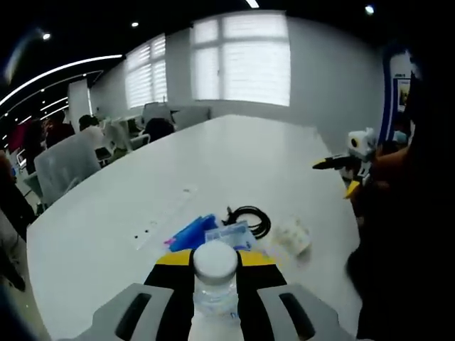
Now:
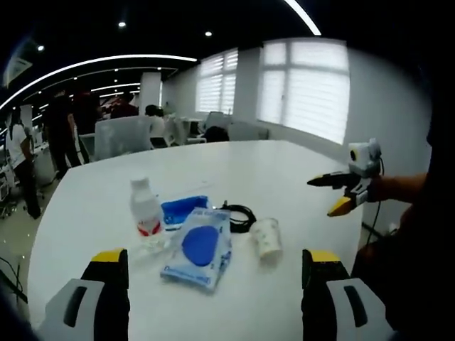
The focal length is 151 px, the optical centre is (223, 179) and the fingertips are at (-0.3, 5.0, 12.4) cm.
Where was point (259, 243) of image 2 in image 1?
[292, 242]
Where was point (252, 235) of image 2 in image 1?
[276, 235]
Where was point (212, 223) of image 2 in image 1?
[236, 242]
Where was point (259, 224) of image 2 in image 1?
[285, 224]
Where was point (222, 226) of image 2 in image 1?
[248, 240]
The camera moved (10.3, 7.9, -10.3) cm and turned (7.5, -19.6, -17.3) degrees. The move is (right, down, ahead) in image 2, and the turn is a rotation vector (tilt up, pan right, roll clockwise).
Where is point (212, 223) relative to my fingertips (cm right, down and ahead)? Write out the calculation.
Match in image 1: (236, 242)
Lens distortion: small
Without the rotation = (236, 242) rotated by (-7.5, 19.6, 17.3) degrees = (267, 282)
Shift in y = 282 - 223 = 59 px
Pixels from centre = 282 - 179 = 103 px
Depth = (focal length * move down - pixels from centre * move ahead) / shift = (151 * 7.9 - 103 * (-10.3)) / 59 = (1192.9 - (-1060.9)) / 59 = 2253.8 / 59 = 38.2 cm
Right of the camera: about -2.7 cm
Down from the camera: about 11.5 cm
From the fingertips = (right, down, depth) - fingertips = (-2.7, 11.5, 38.2) - (-0.3, 5.0, 12.4) = (-2.4, 6.5, 25.8) cm
Would closing now pinch that exact spot? no
